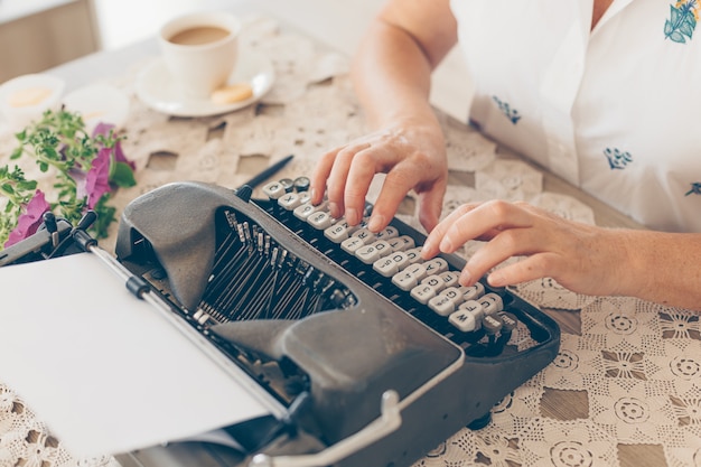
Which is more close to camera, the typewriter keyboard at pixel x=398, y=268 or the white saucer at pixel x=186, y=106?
the typewriter keyboard
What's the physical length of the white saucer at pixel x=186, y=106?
approx. 143 mm
